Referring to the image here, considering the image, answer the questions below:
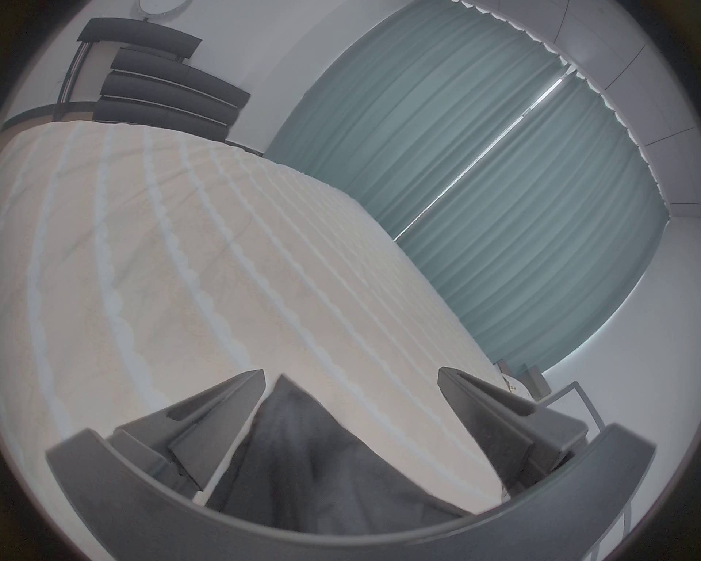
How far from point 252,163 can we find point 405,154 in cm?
120.0

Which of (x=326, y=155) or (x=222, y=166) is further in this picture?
(x=326, y=155)

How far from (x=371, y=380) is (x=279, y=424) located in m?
0.144

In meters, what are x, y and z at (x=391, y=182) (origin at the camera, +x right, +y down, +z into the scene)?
(0.308, -0.727, 1.297)

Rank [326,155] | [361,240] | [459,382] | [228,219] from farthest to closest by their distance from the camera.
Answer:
[326,155]
[361,240]
[228,219]
[459,382]

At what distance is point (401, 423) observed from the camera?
210mm

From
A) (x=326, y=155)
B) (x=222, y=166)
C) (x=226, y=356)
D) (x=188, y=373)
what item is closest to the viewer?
(x=188, y=373)

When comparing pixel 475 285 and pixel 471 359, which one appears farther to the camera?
pixel 475 285

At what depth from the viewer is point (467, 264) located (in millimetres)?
1203

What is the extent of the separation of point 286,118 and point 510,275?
2465 millimetres

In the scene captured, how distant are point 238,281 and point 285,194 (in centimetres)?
33.2

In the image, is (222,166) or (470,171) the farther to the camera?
(470,171)

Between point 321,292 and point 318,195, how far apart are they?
49.3 cm

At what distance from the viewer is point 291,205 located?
1.392 ft

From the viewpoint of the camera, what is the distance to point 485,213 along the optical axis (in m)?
1.080

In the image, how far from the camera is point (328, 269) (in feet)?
1.131

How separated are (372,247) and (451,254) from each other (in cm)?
86.1

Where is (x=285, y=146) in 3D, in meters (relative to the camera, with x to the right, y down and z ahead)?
(-0.649, -1.342, 1.598)

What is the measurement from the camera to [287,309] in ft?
0.714

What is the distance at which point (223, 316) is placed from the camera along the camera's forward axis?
155 mm

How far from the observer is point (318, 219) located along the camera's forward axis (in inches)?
18.91

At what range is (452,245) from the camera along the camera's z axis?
1223 millimetres

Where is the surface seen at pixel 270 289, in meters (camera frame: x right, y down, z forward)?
(-0.097, 0.011, 0.219)
